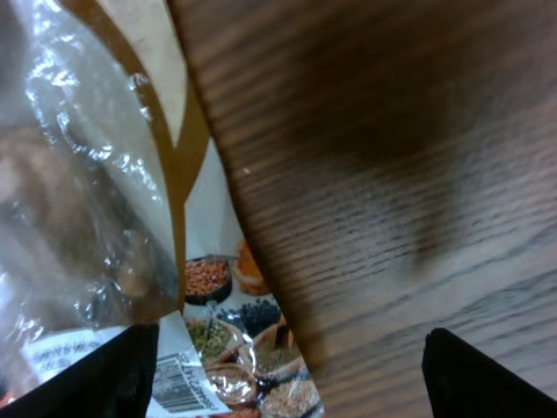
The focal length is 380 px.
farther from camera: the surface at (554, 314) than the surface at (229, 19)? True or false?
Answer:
True
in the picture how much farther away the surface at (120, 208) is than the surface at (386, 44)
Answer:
2.6 centimeters
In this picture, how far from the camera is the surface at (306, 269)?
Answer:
11.7 centimeters
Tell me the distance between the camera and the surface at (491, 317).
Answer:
11.3 centimeters
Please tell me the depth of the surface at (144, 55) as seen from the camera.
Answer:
9.3 centimeters
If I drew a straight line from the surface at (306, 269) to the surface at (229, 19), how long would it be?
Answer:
7.3 centimeters
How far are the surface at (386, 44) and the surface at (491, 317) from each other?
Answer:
8.7 centimeters
